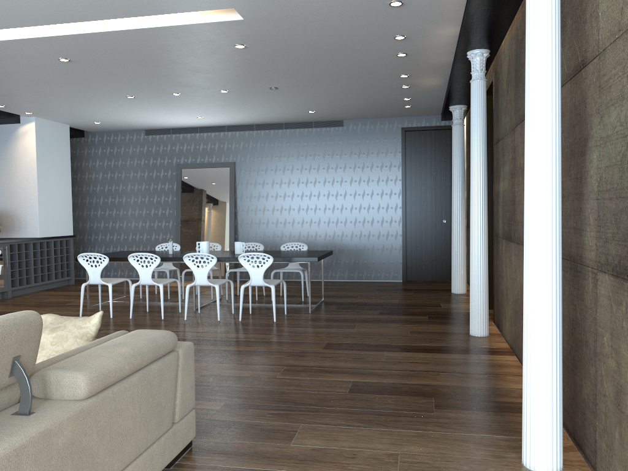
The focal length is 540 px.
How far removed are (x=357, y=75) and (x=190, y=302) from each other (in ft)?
13.1

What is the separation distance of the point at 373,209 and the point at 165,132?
14.6 feet

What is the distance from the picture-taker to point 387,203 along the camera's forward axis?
998 centimetres

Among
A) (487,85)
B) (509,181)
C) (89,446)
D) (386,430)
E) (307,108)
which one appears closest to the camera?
(89,446)

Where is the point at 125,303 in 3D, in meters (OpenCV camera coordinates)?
(-2.76, 1.00, 7.97)

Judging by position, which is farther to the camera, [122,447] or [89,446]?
[122,447]

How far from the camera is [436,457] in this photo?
286 centimetres

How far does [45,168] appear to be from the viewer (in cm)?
949

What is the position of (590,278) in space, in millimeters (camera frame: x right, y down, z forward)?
(1359, 209, 2669)

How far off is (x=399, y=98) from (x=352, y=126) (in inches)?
75.3

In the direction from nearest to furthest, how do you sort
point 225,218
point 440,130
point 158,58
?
1. point 158,58
2. point 440,130
3. point 225,218

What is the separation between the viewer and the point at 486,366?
450 cm

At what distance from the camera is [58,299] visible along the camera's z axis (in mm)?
8480

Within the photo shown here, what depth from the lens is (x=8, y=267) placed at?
870 cm

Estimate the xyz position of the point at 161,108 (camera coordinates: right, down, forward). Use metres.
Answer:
(-2.43, -2.03, 8.69)

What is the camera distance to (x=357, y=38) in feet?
17.5

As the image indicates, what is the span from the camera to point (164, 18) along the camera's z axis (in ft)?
16.1

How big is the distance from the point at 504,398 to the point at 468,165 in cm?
616

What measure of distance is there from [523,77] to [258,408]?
3242 mm

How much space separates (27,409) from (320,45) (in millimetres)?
4554

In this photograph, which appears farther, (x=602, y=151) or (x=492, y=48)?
(x=492, y=48)

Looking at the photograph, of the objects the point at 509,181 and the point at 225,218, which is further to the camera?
the point at 225,218

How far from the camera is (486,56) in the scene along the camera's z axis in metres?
5.48
